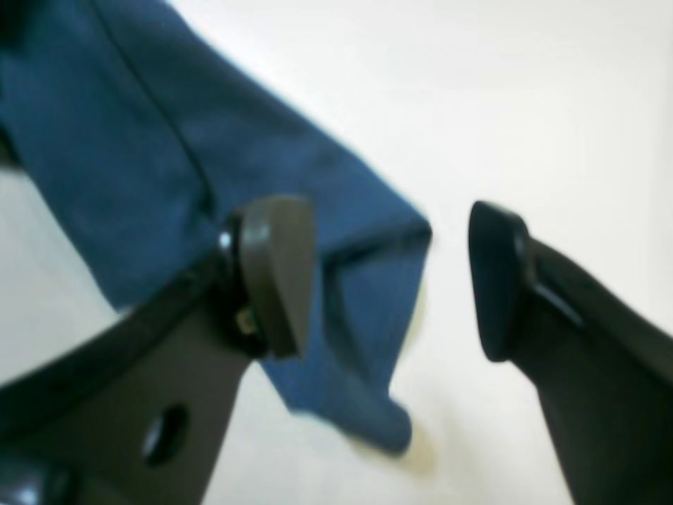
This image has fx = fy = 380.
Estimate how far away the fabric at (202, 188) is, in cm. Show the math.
Physical size ≈ 14.8 cm
Edges: (111, 302), (276, 98)
Size in the image = √((276 - 111)² + (302 - 98)²) = 262 px
Distance = focal length × physical size / size in the image = 380 × 14.8 / 262 = 21.5 cm
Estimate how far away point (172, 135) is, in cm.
21.6
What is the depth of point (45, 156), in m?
0.20
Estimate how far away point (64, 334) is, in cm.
21.6
